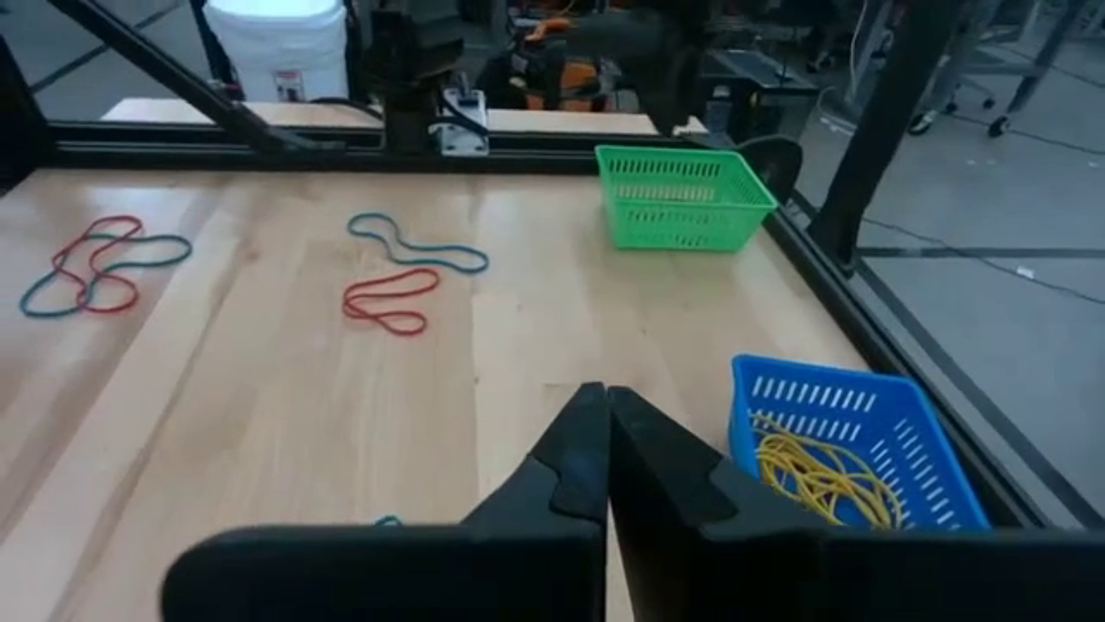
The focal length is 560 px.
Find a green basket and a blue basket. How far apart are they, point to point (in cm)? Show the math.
Green basket: pixel (677, 216), depth ≈ 49.7 cm
Blue basket: pixel (860, 412), depth ≈ 35.0 cm
Difference across the image ≈ 17.0 cm
Depth difference = 49.7 - 35.0 = 14.7 cm
Distance = √(difference across the image² + depth difference²) = √(17.0² + 14.7²) = 22.5 cm
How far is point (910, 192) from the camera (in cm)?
267.4
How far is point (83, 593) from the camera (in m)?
0.261
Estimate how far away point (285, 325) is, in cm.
40.7
